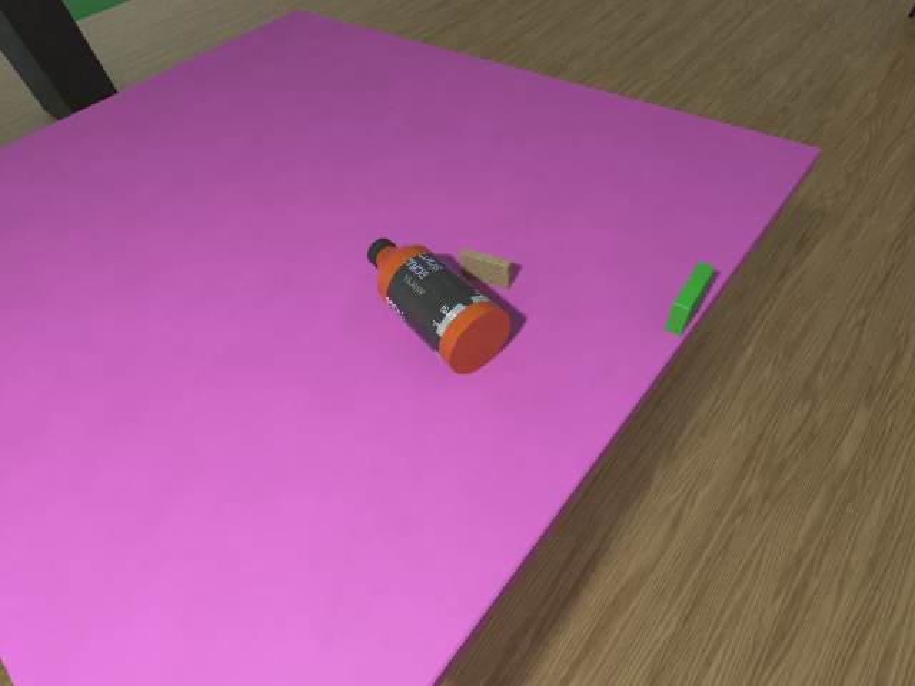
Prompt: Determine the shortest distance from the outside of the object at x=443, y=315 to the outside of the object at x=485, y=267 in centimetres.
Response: 2.4

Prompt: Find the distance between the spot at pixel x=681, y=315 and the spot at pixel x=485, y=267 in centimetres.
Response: 18.4

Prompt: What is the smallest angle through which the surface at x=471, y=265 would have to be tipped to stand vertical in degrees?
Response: 1

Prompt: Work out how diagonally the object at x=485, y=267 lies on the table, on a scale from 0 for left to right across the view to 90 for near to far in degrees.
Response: 28

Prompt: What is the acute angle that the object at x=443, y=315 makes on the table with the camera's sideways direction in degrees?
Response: 52

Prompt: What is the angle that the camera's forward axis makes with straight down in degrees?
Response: 39

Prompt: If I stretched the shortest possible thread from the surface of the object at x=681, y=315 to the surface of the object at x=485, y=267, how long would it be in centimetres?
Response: 15.0

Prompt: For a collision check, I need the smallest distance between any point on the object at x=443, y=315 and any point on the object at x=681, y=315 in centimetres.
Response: 13.8

